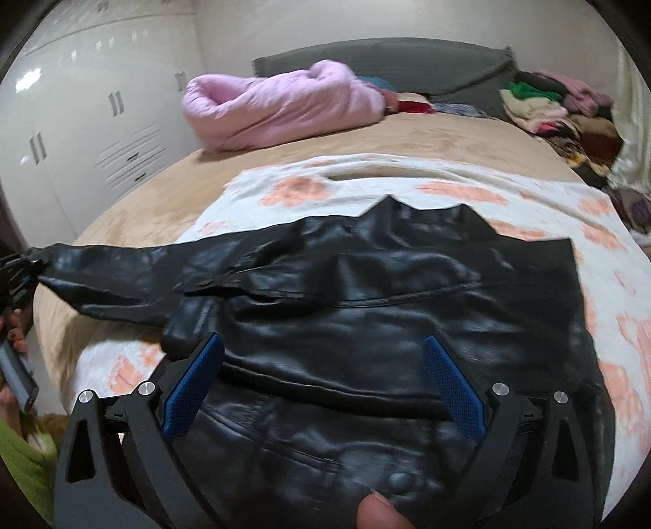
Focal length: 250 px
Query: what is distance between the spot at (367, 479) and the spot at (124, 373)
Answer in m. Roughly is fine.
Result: I get 0.27 meters.
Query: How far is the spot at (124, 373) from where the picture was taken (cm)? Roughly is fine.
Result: Roughly 20 centimeters from the viewpoint.
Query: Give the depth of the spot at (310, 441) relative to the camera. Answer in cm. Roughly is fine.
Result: Looks like 14 centimeters.
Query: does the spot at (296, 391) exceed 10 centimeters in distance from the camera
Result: Yes.
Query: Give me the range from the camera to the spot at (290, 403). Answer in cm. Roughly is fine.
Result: Roughly 17 centimeters from the viewpoint.
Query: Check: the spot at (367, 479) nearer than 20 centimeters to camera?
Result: Yes.
